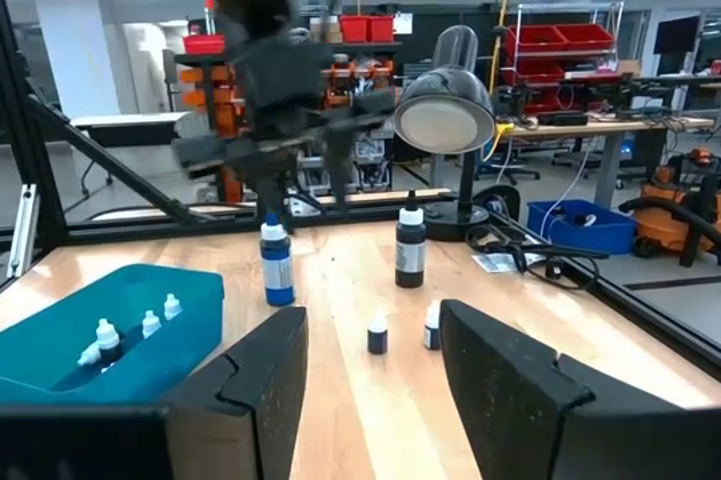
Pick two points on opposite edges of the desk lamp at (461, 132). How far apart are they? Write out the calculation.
Actual size ≈ 10.9 cm
Edges: (410, 143), (495, 125)
Apparent size = √((495 − 410)² + (143 − 125)²) = 87 px
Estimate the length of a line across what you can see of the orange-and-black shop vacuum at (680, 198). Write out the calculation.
Actual size ≈ 57.5 cm
Edges: (673, 156), (692, 262)
Apparent size = √((692 − 673)² + (262 − 156)²) = 108 px
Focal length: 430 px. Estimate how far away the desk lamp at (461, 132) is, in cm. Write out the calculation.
Distance from the camera = focal length × actual size ÷ apparent size = 430 × 10.9 ÷ 87 = 53.9 cm
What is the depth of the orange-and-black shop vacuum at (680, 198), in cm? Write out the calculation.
Distance from the camera = focal length × actual size ÷ apparent size = 430 × 57.5 ÷ 108 = 228.9 cm
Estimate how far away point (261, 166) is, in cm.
33.8
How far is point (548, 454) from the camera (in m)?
0.062
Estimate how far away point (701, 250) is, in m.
2.311
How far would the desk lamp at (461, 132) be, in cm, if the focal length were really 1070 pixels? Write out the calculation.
Distance from the camera = focal length × actual size ÷ apparent size = 1070 × 10.9 ÷ 87 = 134.1 cm
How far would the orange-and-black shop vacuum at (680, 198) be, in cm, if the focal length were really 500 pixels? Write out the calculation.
Distance from the camera = focal length × actual size ÷ apparent size = 500 × 57.5 ÷ 108 = 266.2 cm
